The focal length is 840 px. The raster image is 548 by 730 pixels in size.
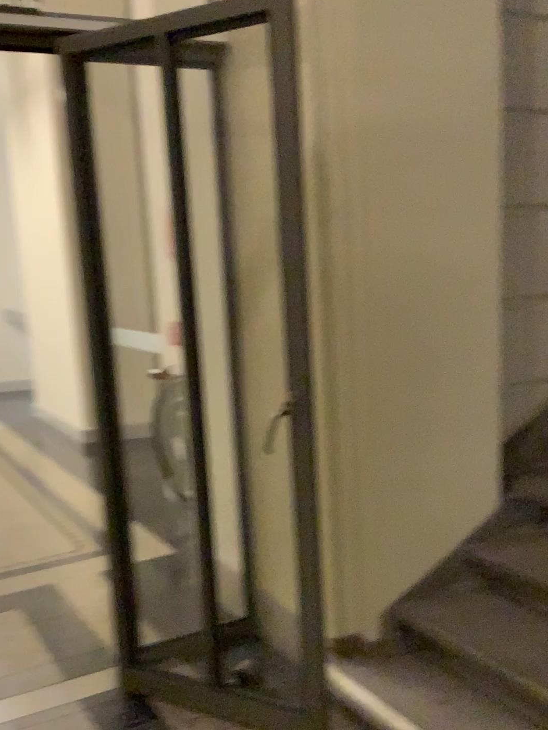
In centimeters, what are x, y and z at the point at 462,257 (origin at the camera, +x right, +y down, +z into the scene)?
(62, -35, 274)

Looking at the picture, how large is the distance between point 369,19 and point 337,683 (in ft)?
6.54

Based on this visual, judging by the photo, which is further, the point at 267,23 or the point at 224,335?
the point at 224,335

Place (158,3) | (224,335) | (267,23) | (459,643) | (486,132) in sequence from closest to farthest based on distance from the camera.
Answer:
(267,23), (459,643), (486,132), (224,335), (158,3)

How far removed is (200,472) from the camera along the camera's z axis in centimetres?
255

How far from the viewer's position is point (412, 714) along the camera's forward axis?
2319 millimetres

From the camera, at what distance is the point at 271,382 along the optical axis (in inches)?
107

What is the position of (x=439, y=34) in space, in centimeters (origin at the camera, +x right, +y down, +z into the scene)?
(51, -101, 261)

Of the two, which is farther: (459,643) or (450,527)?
(450,527)

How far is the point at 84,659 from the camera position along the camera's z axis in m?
3.09

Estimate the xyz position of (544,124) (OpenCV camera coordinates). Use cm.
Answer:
(105, -93, 327)

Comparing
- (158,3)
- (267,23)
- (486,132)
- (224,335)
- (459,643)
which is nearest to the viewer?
(267,23)

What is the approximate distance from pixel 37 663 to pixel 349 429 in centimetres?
152

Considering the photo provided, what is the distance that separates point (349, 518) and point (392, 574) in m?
0.28

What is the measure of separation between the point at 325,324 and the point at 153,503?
7.74 ft

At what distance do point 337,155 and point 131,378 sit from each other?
2.72 meters

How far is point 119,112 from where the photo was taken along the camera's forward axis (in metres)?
4.82

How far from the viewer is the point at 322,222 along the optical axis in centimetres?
254

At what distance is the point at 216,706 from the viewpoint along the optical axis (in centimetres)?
266

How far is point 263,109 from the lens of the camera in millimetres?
2775

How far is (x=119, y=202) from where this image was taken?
4.82 meters

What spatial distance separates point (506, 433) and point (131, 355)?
7.80ft
